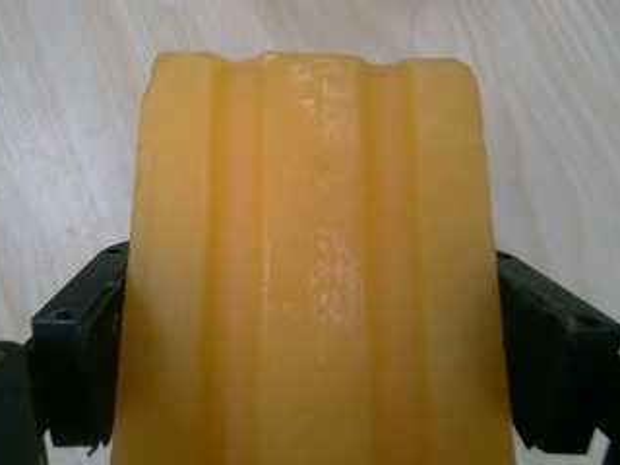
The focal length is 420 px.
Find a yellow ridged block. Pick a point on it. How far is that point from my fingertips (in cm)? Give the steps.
Where the fingertips would meet: at (292, 256), depth ≈ 11.2 cm
Yellow ridged block: at (312, 353), depth ≈ 7.3 cm
Ahead = object depth - fingertip depth = 7.3 - 11.2 = -3.9 cm
Right of the fingertips ≈ 0.1 cm
Down from the fingertips ≈ 1.5 cm
Distance = √(ahead² + right² + down²) = √((-3.9)² + 0.1² + 1.5²) = 4.2 cm
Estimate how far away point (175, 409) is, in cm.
7.2
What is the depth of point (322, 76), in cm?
8.5
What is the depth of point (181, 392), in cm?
7.2
